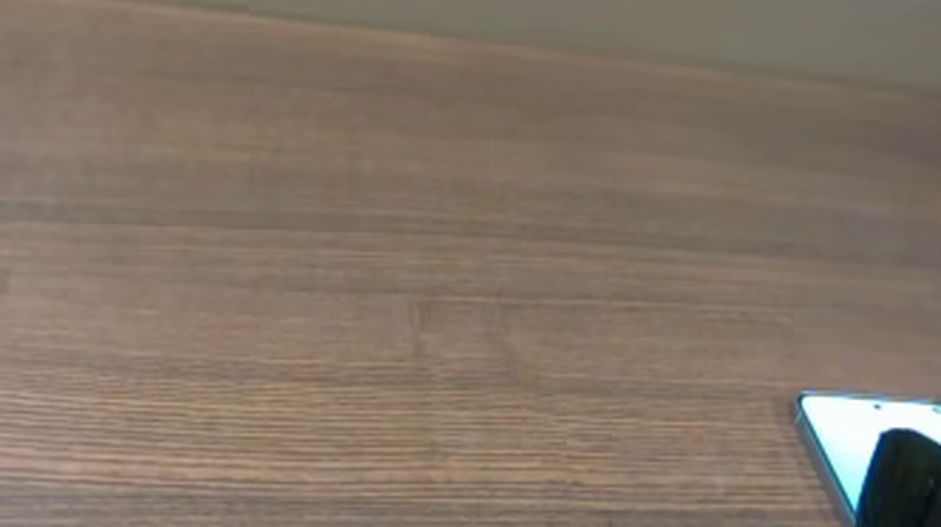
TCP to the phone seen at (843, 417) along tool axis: 20.4 cm
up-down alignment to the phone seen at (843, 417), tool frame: down: 18.0 cm
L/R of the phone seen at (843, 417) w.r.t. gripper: right
